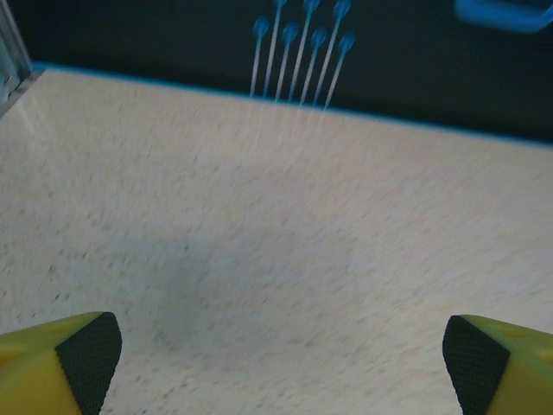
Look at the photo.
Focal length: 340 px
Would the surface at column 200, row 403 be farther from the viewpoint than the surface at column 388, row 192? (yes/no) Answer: no
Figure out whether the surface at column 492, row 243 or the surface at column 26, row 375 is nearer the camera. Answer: The surface at column 26, row 375.
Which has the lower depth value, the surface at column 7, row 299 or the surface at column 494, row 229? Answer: That's the surface at column 7, row 299.
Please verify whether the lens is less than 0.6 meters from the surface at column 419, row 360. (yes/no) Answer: yes
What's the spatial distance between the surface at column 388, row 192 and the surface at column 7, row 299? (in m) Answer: About 0.366 meters, straight-line.
